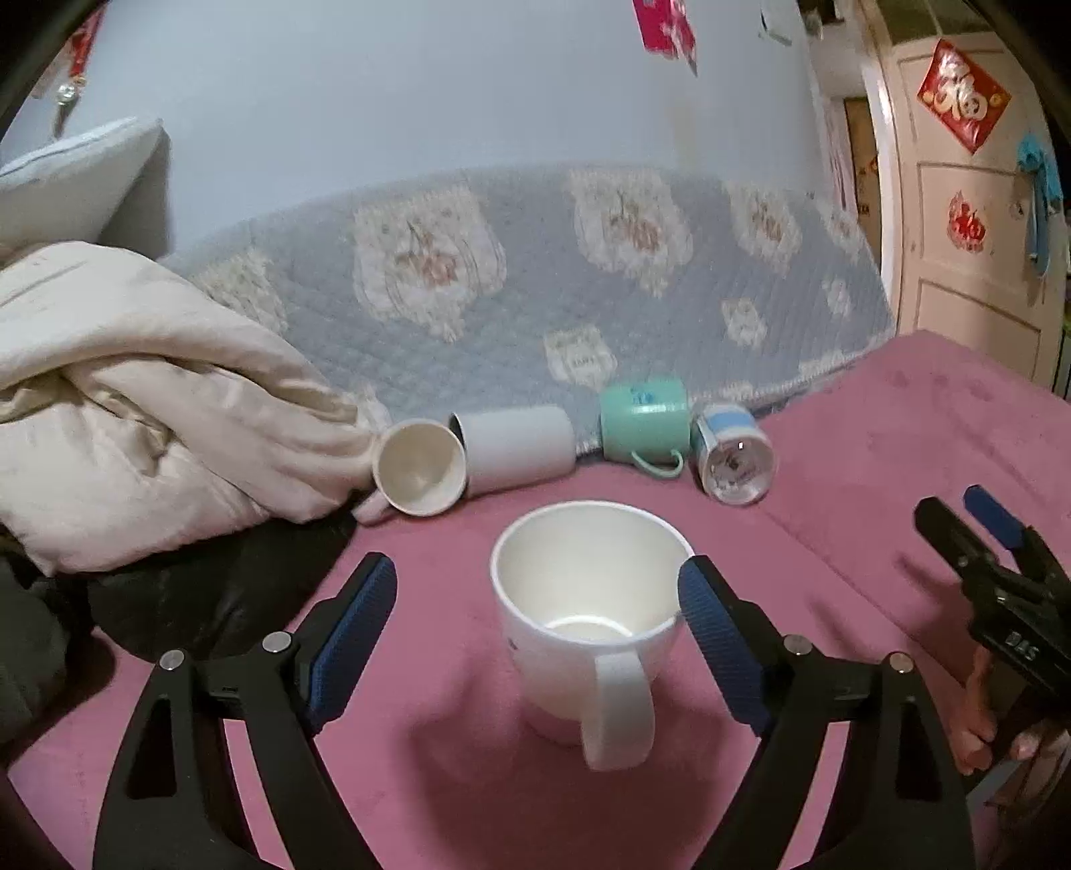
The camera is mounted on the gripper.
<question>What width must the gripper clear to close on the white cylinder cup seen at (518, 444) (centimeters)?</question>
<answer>7cm.</answer>
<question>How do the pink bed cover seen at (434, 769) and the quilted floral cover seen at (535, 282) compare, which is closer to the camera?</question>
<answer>The pink bed cover.</answer>
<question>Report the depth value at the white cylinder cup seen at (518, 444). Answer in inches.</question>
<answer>15in.</answer>
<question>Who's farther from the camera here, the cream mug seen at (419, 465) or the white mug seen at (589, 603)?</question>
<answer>The cream mug.</answer>
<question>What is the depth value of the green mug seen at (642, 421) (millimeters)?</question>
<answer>393mm.</answer>
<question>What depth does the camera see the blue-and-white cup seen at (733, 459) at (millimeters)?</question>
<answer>355mm.</answer>
